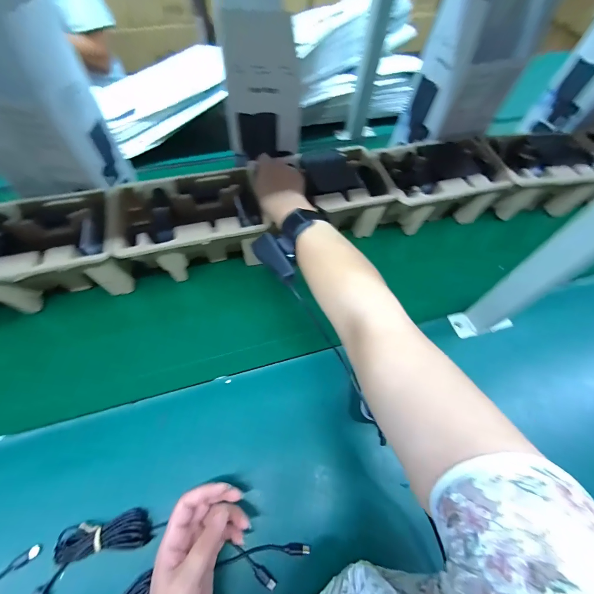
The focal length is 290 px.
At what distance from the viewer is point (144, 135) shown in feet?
1.996

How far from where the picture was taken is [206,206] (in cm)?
48.6

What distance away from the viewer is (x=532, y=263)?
0.352m

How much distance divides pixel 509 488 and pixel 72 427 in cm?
47.3

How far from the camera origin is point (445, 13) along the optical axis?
48.1 centimetres

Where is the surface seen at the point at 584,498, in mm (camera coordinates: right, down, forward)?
(143, 101, 145)

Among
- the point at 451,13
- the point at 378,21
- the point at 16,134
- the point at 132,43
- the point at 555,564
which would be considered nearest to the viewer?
the point at 555,564

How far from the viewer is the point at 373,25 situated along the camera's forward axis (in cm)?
55.0

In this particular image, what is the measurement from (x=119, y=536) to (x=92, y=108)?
58.4 cm

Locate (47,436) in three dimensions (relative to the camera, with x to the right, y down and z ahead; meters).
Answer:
(-0.319, 0.178, 0.371)

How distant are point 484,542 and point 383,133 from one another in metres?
0.816

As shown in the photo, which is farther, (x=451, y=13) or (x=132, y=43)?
(x=132, y=43)

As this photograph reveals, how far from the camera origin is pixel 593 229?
285mm

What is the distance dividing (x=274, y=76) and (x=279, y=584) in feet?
2.108

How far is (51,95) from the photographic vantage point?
386mm

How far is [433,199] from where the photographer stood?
49.3 cm

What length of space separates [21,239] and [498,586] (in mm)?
611

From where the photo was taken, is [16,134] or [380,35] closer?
[16,134]

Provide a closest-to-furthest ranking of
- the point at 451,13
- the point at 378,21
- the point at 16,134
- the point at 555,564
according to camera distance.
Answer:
the point at 555,564, the point at 16,134, the point at 451,13, the point at 378,21

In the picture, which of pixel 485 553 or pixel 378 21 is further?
pixel 378 21

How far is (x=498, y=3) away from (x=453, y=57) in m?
0.213

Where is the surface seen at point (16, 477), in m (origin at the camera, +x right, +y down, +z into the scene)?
(-0.351, 0.225, 0.362)

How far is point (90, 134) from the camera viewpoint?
1.474 feet
